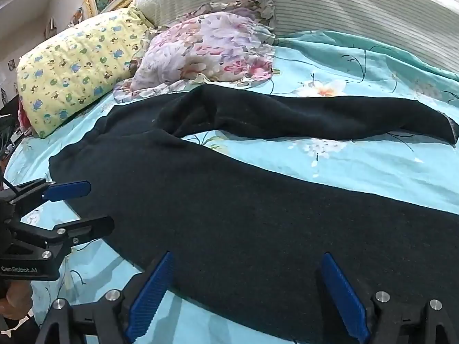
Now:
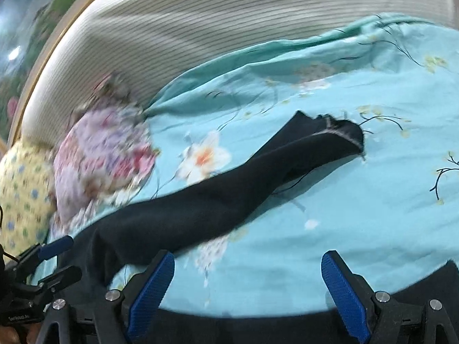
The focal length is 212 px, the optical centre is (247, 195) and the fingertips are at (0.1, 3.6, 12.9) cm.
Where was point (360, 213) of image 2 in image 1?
[449, 171]
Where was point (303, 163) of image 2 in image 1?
[417, 125]
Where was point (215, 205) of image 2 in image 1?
[343, 116]
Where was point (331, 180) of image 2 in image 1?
[431, 146]
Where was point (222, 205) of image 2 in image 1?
[350, 118]
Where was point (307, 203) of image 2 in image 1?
[415, 149]
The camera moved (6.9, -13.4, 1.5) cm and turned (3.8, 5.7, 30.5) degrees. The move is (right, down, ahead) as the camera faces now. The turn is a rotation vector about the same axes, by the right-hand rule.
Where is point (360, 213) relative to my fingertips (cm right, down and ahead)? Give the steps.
Match in image 1: (449, 171)
Lens distortion: too large to triangulate
Depth: about 15.9 cm
Right of the camera: about 9.5 cm
Down from the camera: about 1.5 cm
From the fingertips = (right, down, depth) - fingertips = (9.5, 1.5, 15.9) - (0.1, 3.6, 12.9) = (9.4, -2.1, 3.0) cm
Would the fingertips close on that exact spot? no
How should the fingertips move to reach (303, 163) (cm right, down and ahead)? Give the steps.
Match in image 1: (417, 125)
Lens distortion: too large to triangulate
Depth: about 19.0 cm
Right of the camera: about 5.1 cm
Down from the camera: about -3.0 cm
From the fingertips = (right, down, depth) - fingertips = (5.1, -3.0, 19.0) - (0.1, 3.6, 12.9) = (5.0, -6.6, 6.1) cm
Would the fingertips close on that exact spot? no
